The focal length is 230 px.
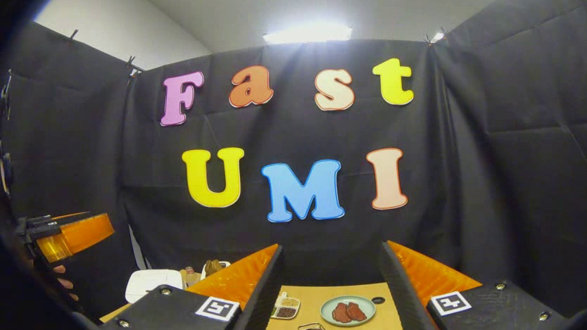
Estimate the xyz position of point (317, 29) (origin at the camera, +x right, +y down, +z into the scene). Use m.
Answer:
(0.248, -2.004, 2.446)

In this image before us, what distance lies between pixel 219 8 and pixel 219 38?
70.4 cm

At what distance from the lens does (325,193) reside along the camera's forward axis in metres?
0.95

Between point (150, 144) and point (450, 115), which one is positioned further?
point (150, 144)

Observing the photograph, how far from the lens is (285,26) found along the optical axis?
242.2 cm

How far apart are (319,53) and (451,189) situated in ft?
3.28

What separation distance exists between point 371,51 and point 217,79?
84.7 centimetres

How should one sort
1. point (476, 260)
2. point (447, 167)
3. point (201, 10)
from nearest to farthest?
point (476, 260) → point (447, 167) → point (201, 10)

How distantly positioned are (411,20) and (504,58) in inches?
90.87

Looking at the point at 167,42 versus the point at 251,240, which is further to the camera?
the point at 167,42

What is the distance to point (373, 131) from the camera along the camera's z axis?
37.45 inches

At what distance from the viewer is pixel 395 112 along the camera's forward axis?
95.0 centimetres

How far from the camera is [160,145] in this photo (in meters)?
1.06

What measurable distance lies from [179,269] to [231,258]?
1.201ft

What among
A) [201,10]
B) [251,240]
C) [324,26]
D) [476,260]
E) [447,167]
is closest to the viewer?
[476,260]

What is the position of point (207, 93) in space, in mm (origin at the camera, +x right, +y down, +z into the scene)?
(-464, -412, 1070)

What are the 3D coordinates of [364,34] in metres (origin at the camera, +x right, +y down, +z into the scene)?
(0.910, -2.016, 2.490)

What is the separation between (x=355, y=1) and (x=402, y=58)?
1.64 meters

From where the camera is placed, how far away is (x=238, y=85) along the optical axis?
105.3 cm

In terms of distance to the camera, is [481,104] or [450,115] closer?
[481,104]

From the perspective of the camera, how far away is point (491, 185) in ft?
1.90

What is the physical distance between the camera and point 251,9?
2026mm

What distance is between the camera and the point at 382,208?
899 millimetres
